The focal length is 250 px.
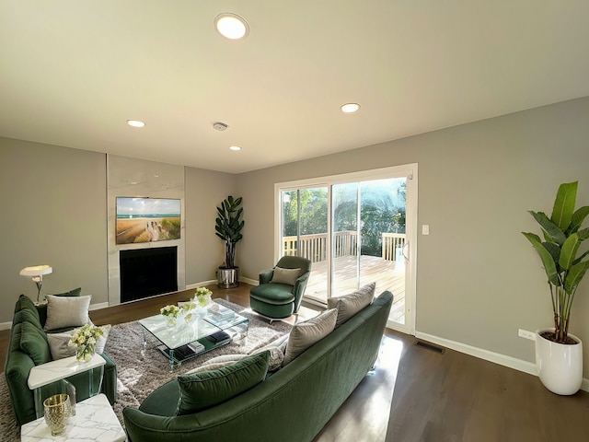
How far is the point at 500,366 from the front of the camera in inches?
102

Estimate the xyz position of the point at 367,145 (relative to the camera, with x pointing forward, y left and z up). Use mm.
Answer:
(3670, -1087, 1114)

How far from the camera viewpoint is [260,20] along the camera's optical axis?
1.35m

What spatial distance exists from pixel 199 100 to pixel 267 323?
2.90m

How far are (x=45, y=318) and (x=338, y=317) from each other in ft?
10.2

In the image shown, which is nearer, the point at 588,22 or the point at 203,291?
the point at 588,22

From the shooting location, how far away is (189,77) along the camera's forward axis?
74.9 inches

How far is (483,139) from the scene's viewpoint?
270cm

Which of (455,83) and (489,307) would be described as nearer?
(455,83)

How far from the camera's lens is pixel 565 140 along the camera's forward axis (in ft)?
7.55

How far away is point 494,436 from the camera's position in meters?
1.74

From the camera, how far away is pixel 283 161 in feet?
15.6

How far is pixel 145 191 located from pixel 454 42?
16.3ft

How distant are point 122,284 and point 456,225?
210 inches

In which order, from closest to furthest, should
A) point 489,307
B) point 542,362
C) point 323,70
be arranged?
point 323,70 < point 542,362 < point 489,307

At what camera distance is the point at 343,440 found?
1683mm

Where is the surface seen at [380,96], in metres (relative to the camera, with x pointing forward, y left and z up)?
(2.18, -0.76, 1.10)

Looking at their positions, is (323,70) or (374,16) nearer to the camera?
(374,16)

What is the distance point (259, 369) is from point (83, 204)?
439 cm

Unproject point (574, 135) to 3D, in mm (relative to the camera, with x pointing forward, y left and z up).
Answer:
(2262, -2566, 779)

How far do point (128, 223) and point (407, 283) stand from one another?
186 inches

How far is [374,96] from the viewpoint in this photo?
218 cm

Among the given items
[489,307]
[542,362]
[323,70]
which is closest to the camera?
[323,70]
